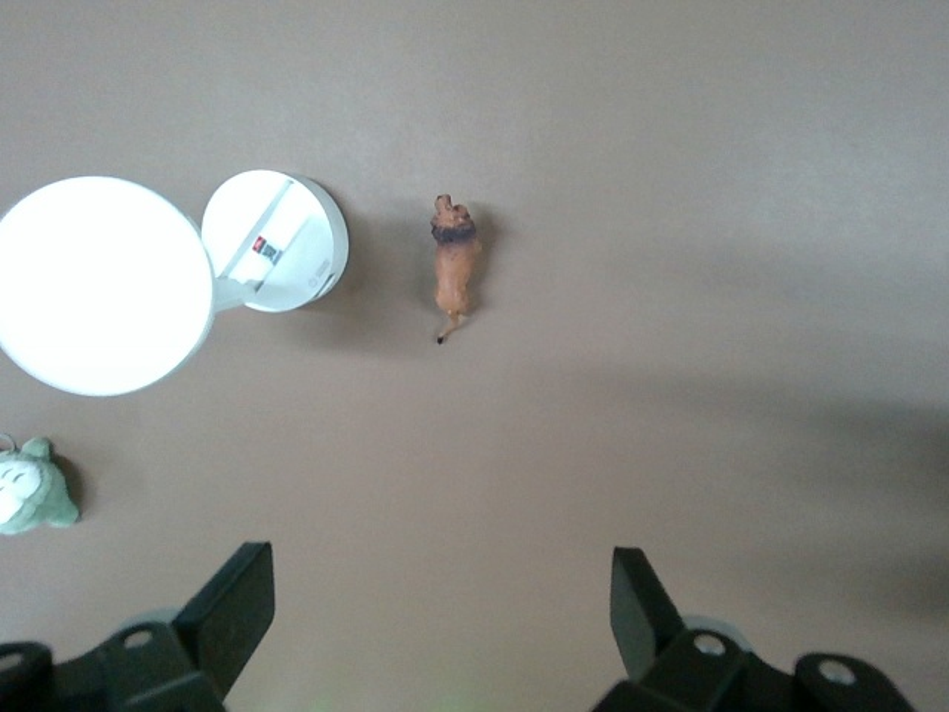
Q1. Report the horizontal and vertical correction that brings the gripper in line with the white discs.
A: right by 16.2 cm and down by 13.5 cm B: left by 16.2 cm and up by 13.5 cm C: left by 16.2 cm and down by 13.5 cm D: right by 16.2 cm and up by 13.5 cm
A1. B

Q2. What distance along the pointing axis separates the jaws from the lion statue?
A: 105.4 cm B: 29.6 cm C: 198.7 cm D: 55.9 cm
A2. B

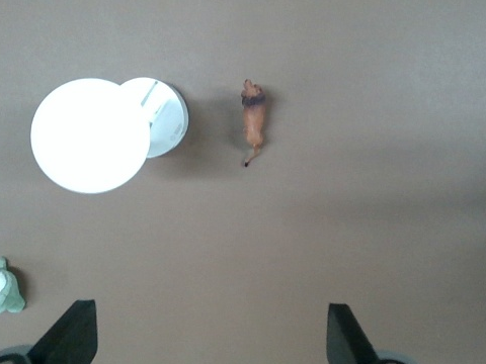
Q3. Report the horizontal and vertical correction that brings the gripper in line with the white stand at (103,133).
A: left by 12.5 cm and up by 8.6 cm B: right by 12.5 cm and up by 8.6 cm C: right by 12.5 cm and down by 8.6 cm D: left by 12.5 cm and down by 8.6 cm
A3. A

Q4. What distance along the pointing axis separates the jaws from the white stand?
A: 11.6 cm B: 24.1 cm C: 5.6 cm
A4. B

